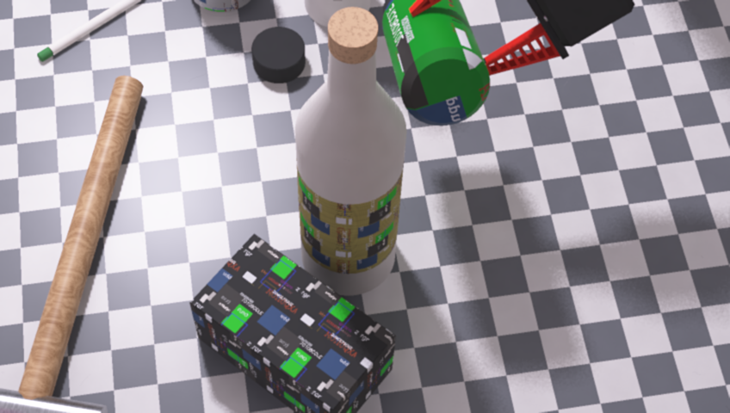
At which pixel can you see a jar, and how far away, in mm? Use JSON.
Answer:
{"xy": [436, 61], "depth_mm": 860}

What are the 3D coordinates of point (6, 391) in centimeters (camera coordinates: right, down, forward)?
(-26.5, 13.7, 93.0)

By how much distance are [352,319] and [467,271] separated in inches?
5.37

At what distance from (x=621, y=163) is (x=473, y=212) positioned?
0.136m

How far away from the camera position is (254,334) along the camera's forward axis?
908mm

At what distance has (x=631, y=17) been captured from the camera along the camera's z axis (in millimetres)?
1138

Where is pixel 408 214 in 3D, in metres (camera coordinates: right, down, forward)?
(0.036, 0.007, 1.036)

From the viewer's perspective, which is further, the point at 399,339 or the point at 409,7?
the point at 399,339

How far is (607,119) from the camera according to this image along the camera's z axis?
1.085m

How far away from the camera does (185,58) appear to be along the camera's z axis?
43.54 inches

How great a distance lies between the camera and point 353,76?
2.537ft

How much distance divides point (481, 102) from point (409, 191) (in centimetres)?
17.7

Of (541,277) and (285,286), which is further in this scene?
(541,277)

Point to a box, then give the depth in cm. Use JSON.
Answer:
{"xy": [292, 332], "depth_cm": 90.9}

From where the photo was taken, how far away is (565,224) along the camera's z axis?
1.034 metres

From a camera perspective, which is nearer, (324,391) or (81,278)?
(324,391)

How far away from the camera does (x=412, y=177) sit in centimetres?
105.3

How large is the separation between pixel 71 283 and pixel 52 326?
1.50 inches

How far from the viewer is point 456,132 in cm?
107.5
